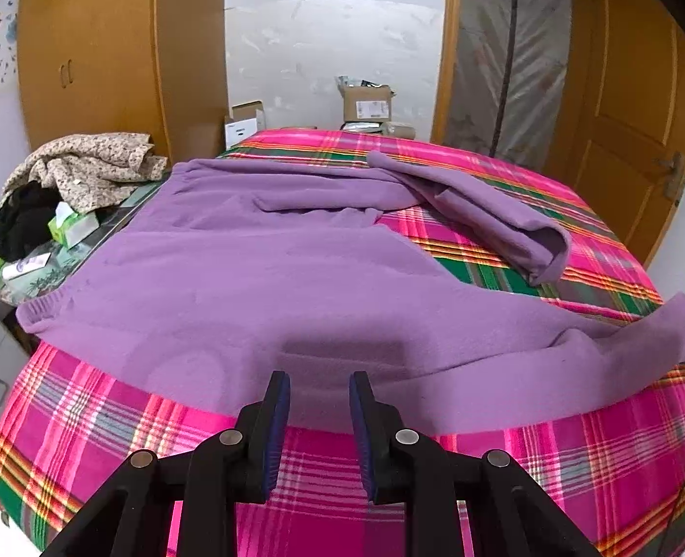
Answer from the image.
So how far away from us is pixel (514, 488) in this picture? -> Approximately 5.2 centimeters
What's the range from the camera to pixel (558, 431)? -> Approximately 14.3 centimeters
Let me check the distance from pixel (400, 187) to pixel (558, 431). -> Approximately 27.9 centimeters
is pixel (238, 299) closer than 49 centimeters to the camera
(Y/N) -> Y
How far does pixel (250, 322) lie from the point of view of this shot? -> Approximately 18.8 centimeters
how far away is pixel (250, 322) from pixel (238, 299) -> Approximately 2.4 centimeters
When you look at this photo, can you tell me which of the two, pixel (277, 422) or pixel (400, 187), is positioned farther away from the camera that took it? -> Pixel (400, 187)
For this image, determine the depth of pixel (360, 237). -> Approximately 24.5 centimeters
